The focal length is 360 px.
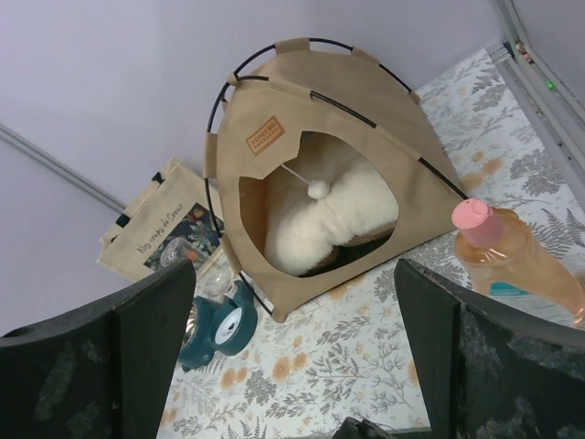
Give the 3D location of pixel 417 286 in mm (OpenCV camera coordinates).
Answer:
(42, 22, 124)

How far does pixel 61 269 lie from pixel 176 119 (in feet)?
1.810

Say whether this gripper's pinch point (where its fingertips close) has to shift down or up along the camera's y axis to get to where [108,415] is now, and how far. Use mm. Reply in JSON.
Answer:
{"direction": "down", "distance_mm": 26}

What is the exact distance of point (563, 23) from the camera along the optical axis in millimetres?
550

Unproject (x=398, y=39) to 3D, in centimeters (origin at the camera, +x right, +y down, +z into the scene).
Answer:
(22.0, -39.6, 76.5)

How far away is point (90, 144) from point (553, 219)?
1.129m

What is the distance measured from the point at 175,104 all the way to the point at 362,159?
0.558 m

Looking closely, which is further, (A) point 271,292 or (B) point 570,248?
(A) point 271,292

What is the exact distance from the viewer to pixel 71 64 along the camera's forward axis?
86.9 cm

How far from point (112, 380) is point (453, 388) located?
8.8 centimetres

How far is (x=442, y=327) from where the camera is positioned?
10.2 centimetres

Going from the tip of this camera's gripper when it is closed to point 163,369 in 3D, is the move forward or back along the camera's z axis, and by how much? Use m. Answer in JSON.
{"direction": "back", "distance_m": 0.032}

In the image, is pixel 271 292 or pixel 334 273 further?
pixel 271 292

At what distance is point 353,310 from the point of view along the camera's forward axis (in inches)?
23.09

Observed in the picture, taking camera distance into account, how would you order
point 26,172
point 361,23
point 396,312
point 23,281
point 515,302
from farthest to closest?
point 26,172
point 23,281
point 361,23
point 396,312
point 515,302

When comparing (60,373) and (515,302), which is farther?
(515,302)

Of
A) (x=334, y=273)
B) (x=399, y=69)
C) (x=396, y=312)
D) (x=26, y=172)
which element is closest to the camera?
(x=396, y=312)

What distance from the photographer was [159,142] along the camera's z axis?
101.5 cm

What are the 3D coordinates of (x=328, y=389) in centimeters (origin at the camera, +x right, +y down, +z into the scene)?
(4.8, 24.7, 53.2)

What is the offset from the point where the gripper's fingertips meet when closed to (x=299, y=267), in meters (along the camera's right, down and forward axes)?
(0.007, 0.057, 0.474)

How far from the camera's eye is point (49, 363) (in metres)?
0.065

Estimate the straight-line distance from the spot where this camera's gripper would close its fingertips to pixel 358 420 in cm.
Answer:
41.1

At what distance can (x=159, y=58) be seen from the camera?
32.89 inches

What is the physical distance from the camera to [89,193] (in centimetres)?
117.1

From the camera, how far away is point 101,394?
0.081m

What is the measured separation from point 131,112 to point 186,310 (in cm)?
96.0

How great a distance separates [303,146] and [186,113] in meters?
0.451
